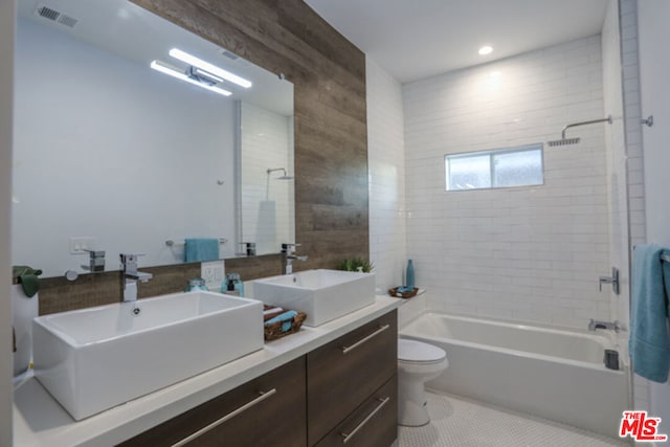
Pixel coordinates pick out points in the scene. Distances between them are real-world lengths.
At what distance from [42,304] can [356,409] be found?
1324 mm

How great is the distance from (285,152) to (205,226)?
0.74m

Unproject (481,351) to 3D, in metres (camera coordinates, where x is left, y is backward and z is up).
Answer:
(-1.12, -2.63, -0.98)

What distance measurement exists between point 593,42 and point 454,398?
3.14 m

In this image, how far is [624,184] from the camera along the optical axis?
2172 mm

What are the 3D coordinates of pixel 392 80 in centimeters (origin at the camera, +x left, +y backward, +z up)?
(-59, -357, 149)

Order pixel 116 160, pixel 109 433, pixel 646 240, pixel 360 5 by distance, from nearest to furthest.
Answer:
pixel 109 433 < pixel 116 160 < pixel 646 240 < pixel 360 5

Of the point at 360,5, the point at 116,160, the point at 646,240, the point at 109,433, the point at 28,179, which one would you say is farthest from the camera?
the point at 360,5

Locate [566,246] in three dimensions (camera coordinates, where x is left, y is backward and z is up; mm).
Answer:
(-2008, -2975, -199)

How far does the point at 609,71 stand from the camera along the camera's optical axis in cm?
252

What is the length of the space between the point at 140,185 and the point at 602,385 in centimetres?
295

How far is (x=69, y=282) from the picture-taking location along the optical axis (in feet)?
4.09

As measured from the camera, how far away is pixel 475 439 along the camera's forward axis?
220 centimetres

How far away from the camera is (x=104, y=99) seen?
1354mm

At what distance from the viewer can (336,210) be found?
2.63 m

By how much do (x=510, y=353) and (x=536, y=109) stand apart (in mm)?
2114

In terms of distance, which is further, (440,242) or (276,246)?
(440,242)

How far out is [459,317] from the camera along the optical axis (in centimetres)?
339

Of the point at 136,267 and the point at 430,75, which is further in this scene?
the point at 430,75

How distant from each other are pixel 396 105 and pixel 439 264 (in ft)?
5.69

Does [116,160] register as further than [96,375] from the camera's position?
Yes

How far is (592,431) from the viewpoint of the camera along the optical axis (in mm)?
2252

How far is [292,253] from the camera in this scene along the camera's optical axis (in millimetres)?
2156
